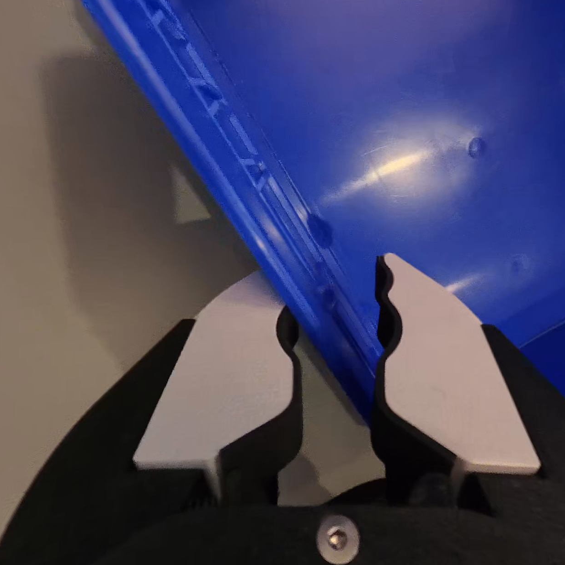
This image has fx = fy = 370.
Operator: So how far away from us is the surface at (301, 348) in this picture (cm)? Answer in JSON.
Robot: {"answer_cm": 21.7}
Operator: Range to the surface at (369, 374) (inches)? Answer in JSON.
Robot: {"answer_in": 5.0}
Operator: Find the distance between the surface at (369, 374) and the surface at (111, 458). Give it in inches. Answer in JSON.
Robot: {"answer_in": 3.3}
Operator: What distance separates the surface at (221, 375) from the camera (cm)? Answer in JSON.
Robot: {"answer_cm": 8.2}
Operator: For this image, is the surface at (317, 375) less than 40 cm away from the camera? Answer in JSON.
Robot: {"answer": true}
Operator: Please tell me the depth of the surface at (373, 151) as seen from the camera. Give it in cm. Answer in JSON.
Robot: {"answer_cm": 18.0}
